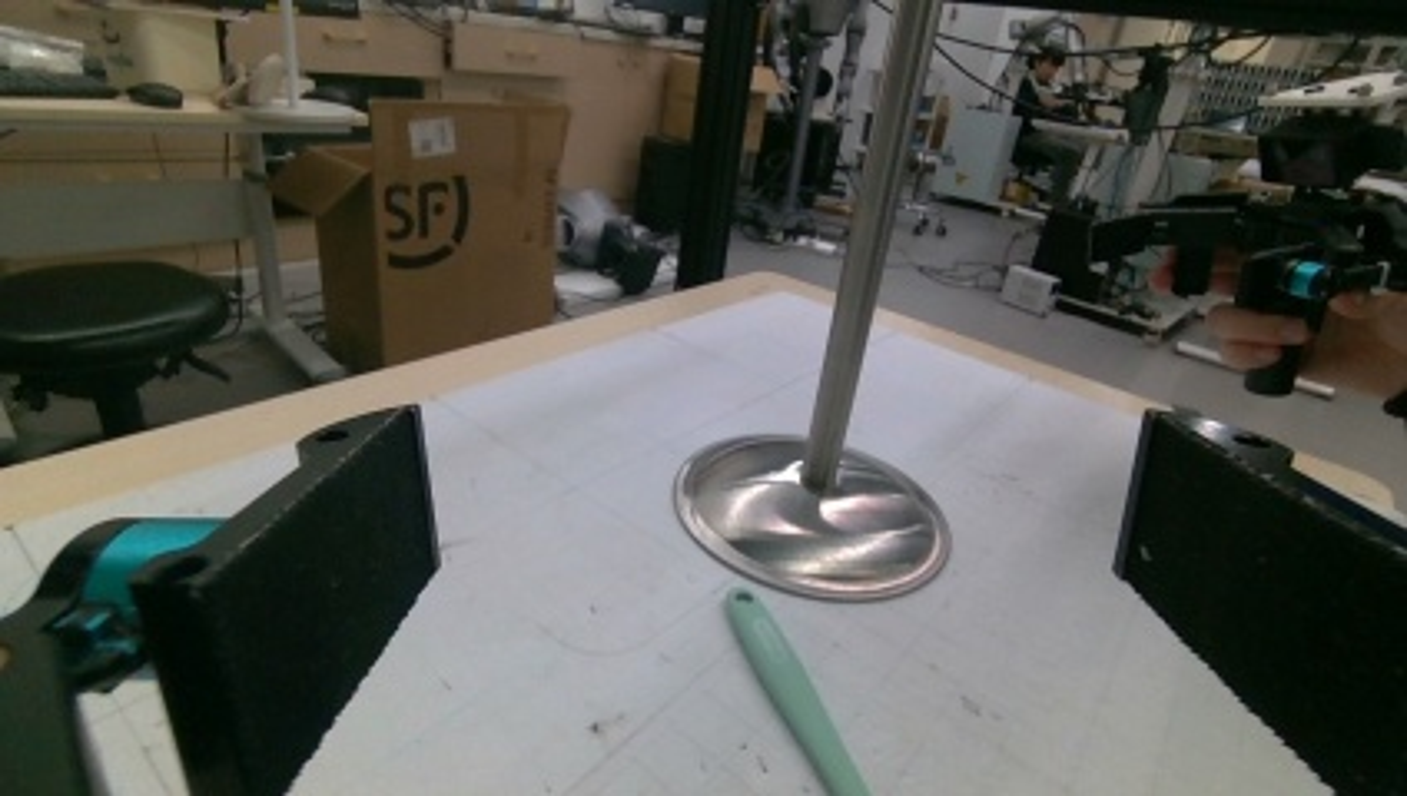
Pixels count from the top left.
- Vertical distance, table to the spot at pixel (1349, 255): 171 mm.
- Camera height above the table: 219 mm.
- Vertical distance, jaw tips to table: 163 mm.
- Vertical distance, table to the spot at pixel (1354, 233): 178 mm.
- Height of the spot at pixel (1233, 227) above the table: 169 mm.
